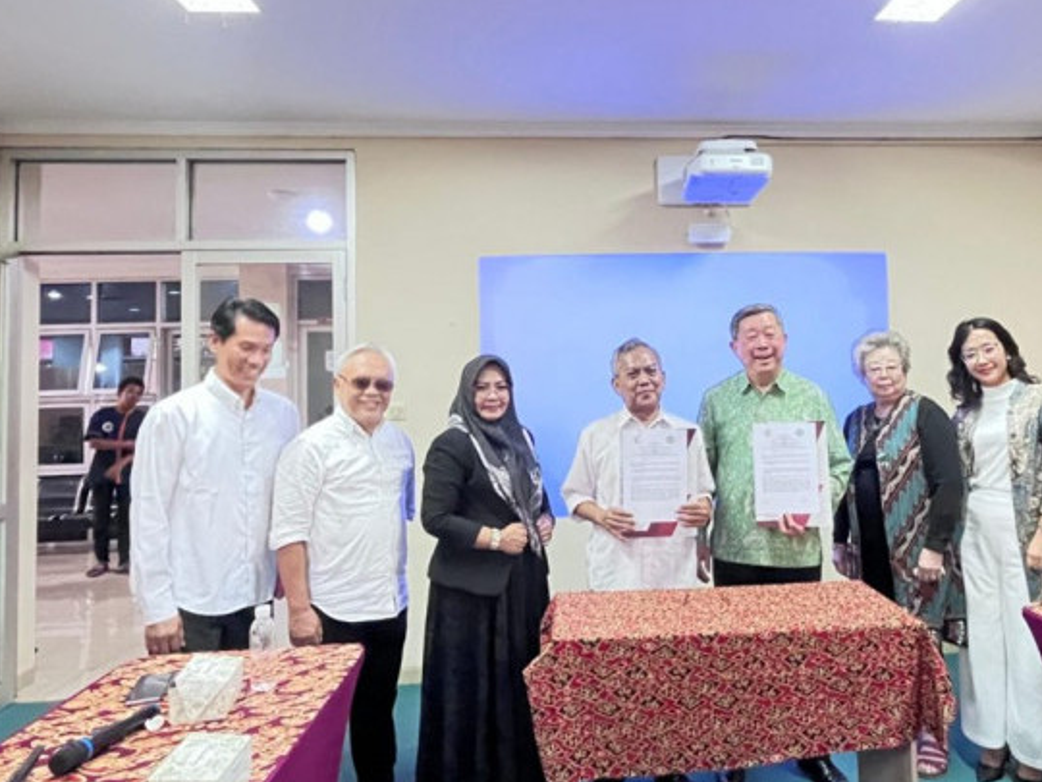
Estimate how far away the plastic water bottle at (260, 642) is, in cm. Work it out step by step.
Edge pixels: (262, 604), (261, 692)
True size across the view: about 21.8 cm
Size in pixels = sqrt((262 - 261)^2 + (692 - 604)^2) = 88 px
Focal length: about 730 px
Distance = focal length * true size / size in pixels = 730 * 21.8 / 88 = 180.8 cm
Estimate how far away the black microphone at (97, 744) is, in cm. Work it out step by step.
Edge pixels: (50, 770), (157, 704)
True size across the view: about 23.1 cm
Size in pixels = sqrt((157 - 50)^2 + (770 - 704)^2) = 126 px
Distance = focal length * true size / size in pixels = 730 * 23.1 / 126 = 133.8 cm
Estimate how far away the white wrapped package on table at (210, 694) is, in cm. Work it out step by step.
Edge pixels: (168, 689), (242, 689)
True size across the view: about 15.1 cm
Size in pixels = 242 - 168 = 74 px
Distance = focal length * true size / size in pixels = 730 * 15.1 / 74 = 149.0 cm
